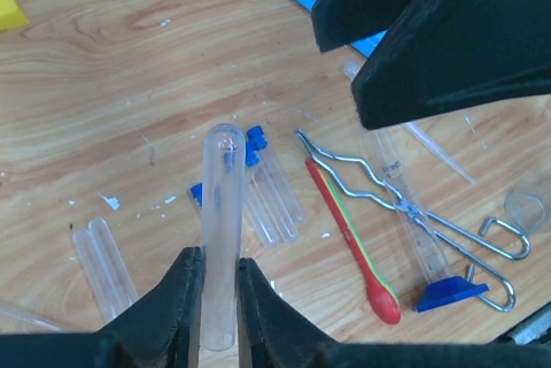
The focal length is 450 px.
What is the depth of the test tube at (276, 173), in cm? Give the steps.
True size: about 8.2 cm
Opposite edges: (252, 128), (302, 220)
Size in the image = sqrt((302 - 252)^2 + (220 - 128)^2) = 105 px
Depth = focal length * true size / size in the image = 450 * 8.2 / 105 = 35.1 cm
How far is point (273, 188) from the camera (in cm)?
35.3
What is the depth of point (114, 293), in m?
0.31
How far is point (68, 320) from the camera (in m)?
0.30
